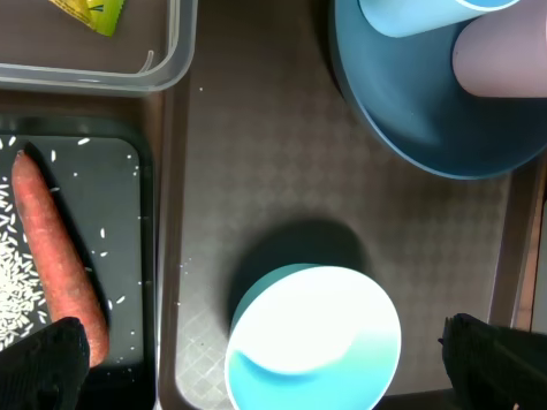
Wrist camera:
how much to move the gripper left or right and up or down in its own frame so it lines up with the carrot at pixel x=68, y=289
Aligning the claw with the carrot at pixel x=68, y=289 in the gripper's frame takes 11.2 cm left and 6.8 cm down.
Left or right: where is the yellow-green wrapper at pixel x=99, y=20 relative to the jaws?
It's left for the yellow-green wrapper at pixel x=99, y=20.
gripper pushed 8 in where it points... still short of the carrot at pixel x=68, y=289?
no
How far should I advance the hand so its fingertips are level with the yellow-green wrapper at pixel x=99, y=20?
Something like 16.8 cm.
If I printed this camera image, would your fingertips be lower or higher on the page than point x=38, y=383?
In the camera image, the fingertips appear higher than point x=38, y=383.
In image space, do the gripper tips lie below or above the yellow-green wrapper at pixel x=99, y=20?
In the 2D image, the gripper tips are below the yellow-green wrapper at pixel x=99, y=20.
